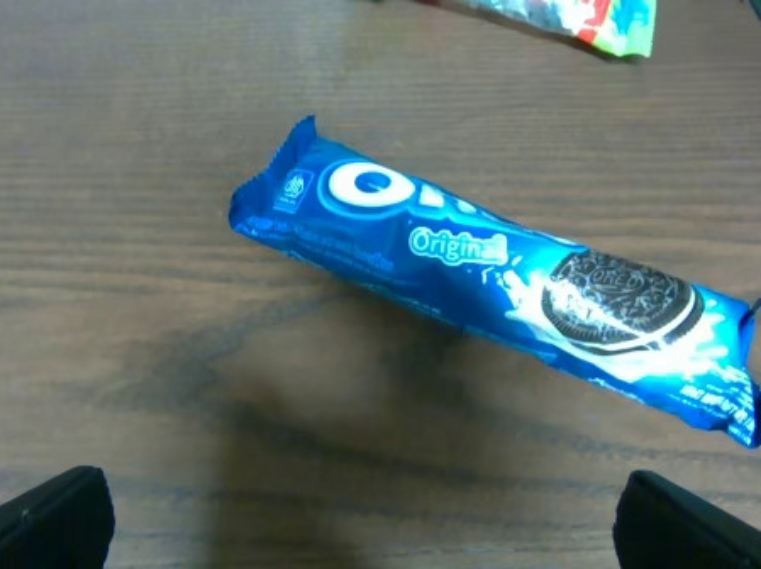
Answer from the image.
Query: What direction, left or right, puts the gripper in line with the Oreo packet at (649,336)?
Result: Right
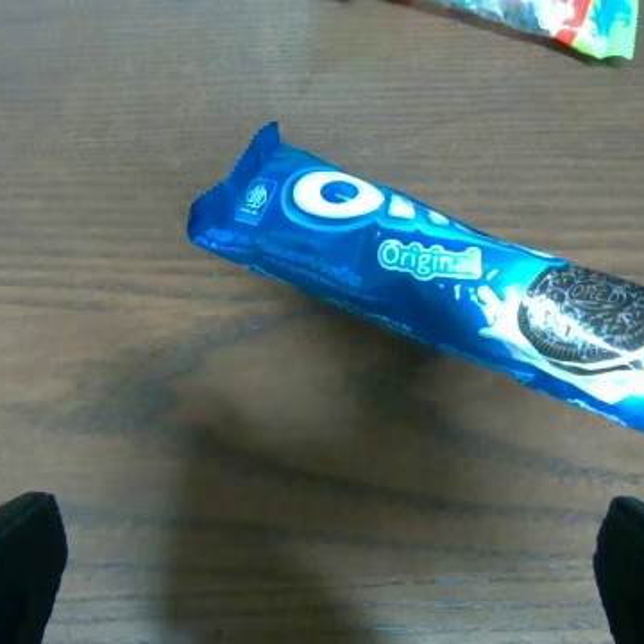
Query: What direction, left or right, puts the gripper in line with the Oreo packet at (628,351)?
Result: Right
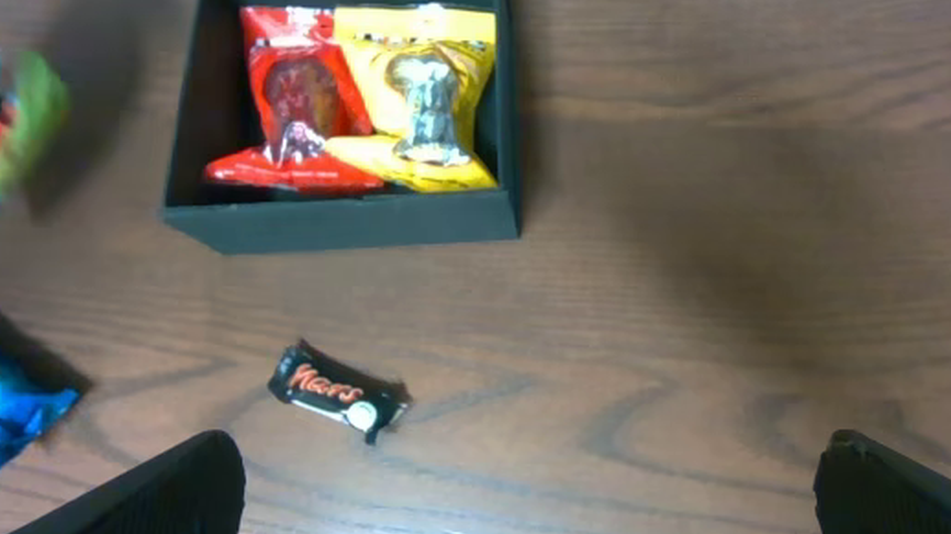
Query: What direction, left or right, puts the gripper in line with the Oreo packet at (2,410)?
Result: Left
